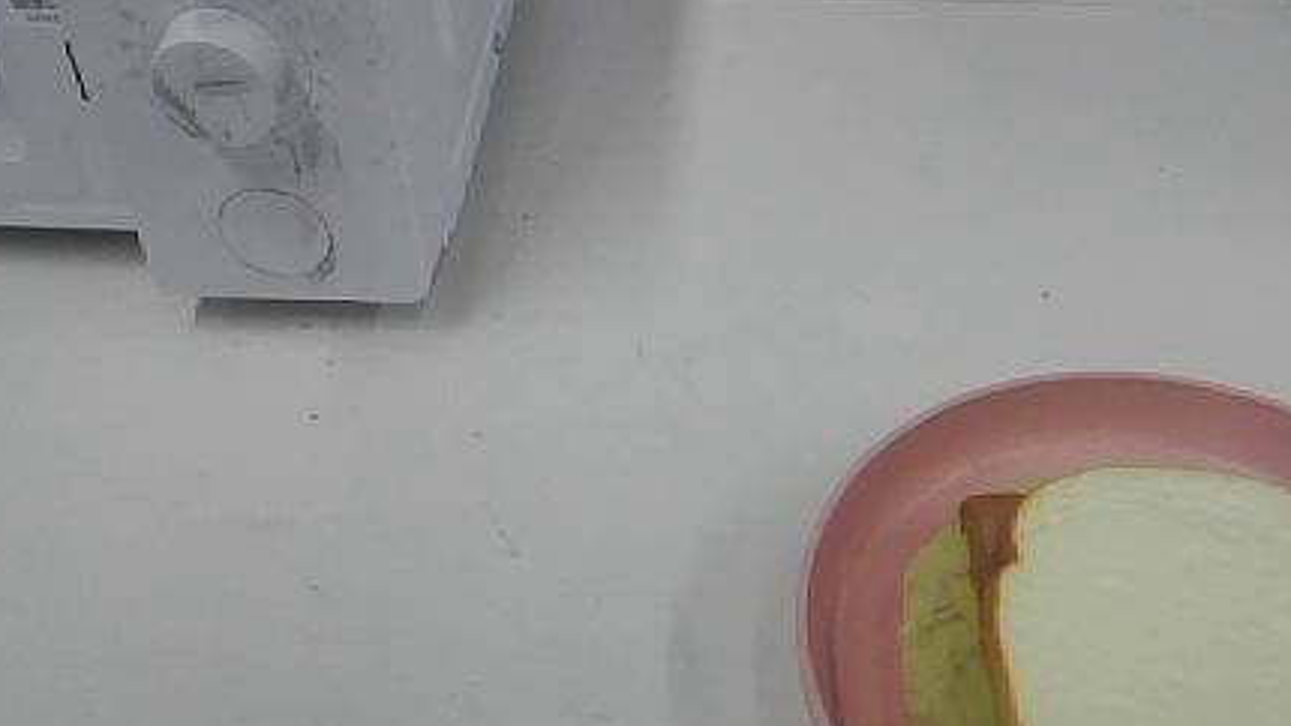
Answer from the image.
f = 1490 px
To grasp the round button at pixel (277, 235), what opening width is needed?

Close to 0.035 m.

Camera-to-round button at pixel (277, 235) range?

Maybe 0.490 m.

